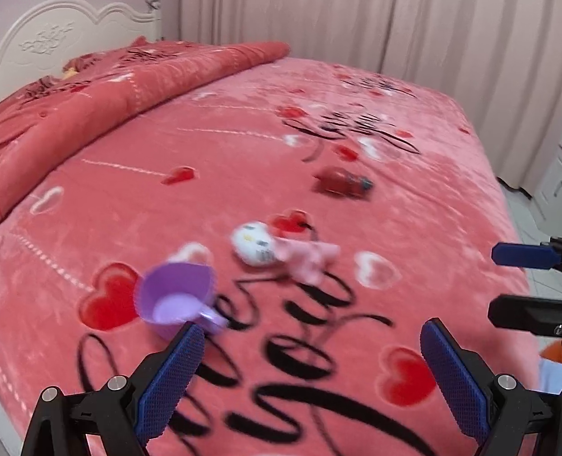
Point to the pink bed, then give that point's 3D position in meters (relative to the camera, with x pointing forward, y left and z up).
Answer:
(403, 230), at (0.335, -0.157, -0.002)

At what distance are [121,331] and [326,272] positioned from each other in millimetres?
219

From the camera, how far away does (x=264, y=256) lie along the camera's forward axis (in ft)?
0.899

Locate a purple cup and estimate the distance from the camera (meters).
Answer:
[175,300], 0.238 meters

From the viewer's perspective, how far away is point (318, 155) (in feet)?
1.575

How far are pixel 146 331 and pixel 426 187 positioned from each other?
0.452 metres

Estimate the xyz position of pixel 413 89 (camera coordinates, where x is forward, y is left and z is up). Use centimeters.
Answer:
(104.9, -58.0, 65.1)

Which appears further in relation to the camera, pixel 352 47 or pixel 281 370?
pixel 352 47

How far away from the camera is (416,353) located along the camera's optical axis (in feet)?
0.690

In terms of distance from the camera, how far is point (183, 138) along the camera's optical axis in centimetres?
54.4

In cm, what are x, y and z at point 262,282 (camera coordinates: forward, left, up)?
(27.4, 1.8, -5.4)

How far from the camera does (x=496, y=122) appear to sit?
1.310 metres

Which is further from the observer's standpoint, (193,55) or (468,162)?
(193,55)

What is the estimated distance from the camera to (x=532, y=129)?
3.881ft

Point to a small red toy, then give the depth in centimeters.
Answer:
[341, 180], 37.4 centimeters

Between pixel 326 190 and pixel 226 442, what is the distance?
33.6cm

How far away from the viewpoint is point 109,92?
563mm

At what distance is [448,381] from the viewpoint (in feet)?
0.238

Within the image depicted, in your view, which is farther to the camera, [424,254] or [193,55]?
[193,55]

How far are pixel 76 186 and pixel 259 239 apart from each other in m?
0.410
